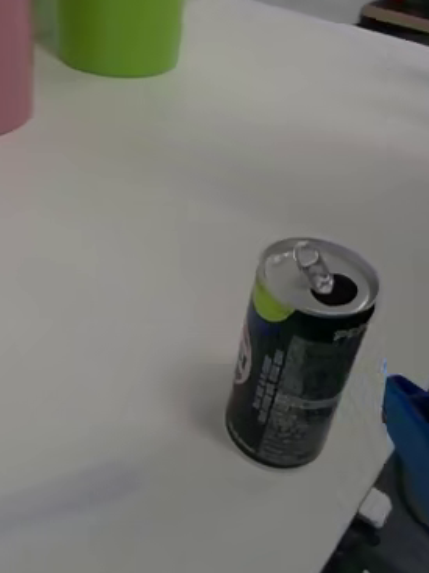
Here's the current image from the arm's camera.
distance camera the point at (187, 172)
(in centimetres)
approximately 53.3 centimetres
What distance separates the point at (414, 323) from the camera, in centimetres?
approximately 41.2 centimetres
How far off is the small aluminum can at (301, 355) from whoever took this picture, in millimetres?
approximately 263 millimetres
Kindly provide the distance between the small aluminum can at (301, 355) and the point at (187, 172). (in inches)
approximately 12.0 inches
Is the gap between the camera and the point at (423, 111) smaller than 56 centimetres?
no
